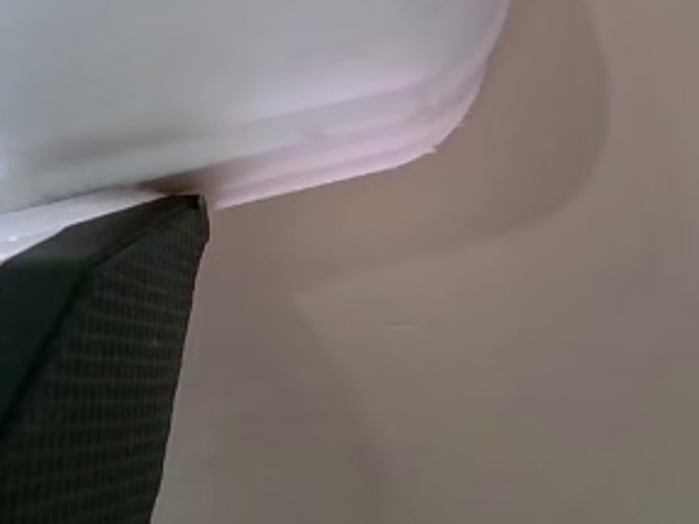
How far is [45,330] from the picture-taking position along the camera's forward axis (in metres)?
0.07

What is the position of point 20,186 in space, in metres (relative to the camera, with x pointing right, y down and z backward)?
(-0.030, -0.007, -0.091)

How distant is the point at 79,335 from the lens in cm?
7.2

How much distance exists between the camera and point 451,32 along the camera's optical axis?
0.09 metres

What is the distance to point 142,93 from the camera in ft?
0.30

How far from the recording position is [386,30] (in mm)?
90

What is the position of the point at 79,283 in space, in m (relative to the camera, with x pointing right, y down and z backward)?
(-0.020, 0.001, -0.075)

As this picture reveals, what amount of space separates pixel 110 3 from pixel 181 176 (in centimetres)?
1.8

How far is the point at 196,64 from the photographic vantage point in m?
0.09

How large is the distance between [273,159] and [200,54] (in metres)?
0.01

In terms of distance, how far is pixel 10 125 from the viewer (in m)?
0.09

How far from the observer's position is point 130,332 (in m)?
0.08

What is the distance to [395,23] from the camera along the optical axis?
9.0 centimetres

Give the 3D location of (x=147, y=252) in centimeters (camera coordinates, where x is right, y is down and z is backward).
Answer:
(-1.7, -0.1, -8.3)
